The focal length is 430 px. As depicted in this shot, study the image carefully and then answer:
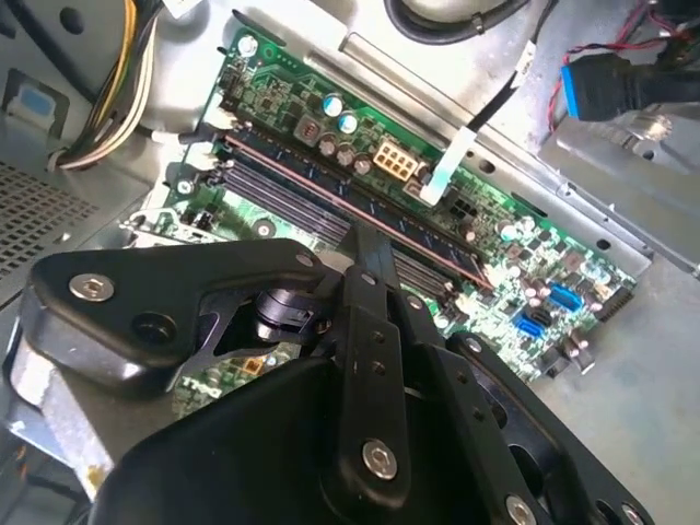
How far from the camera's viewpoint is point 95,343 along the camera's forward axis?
0.063m

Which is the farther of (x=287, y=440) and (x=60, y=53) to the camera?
(x=60, y=53)

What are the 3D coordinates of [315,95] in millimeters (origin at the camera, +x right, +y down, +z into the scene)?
(-15, -74, 191)

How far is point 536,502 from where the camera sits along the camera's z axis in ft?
0.220

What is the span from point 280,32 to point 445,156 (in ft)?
0.296

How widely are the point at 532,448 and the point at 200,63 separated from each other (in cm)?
19.6

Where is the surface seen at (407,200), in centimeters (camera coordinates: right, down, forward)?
(2.9, -3.0, 21.5)

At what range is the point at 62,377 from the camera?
2.56 inches

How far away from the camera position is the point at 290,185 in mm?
209

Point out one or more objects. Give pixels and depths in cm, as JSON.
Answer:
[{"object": "ram", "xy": [290, 172], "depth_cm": 17.5}]

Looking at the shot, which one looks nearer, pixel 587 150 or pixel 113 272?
pixel 113 272

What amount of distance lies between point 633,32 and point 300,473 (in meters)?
0.223

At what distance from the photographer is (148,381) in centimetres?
6.5

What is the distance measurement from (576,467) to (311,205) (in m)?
0.157

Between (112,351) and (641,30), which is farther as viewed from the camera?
(641,30)

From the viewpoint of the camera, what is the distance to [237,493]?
5.6cm

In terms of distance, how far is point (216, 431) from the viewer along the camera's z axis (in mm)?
63

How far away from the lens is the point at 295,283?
0.356 feet
